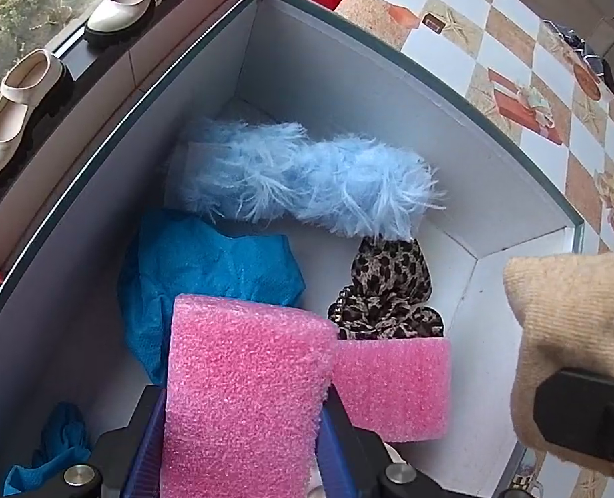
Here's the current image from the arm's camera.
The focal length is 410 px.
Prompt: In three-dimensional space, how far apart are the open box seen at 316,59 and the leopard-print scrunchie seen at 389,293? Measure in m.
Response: 0.128

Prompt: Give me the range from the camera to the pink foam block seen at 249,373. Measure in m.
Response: 0.100

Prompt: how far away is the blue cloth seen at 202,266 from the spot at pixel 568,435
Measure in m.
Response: 0.145

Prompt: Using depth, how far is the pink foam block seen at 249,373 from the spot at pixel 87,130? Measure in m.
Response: 0.777

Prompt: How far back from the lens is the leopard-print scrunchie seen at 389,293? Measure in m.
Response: 0.217

